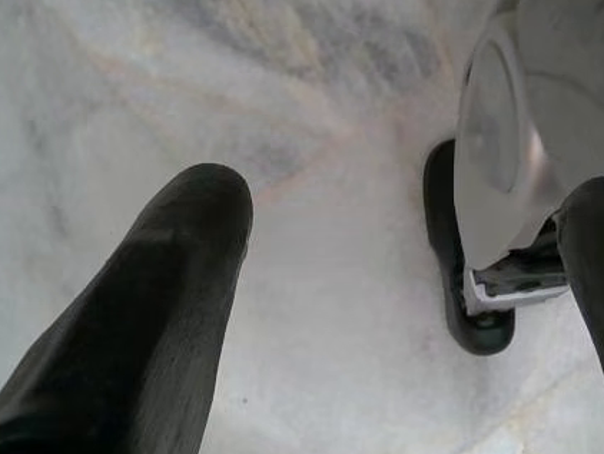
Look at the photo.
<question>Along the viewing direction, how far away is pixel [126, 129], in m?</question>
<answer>0.561 m</answer>
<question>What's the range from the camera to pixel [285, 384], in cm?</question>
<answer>57.6 cm</answer>
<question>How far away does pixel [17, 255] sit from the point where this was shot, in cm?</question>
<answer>59.4 cm</answer>
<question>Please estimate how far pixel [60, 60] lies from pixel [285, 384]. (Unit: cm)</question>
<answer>37.3 cm</answer>
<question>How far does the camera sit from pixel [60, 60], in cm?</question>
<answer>56.1 cm</answer>
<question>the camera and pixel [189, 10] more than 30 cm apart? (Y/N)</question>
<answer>Y</answer>
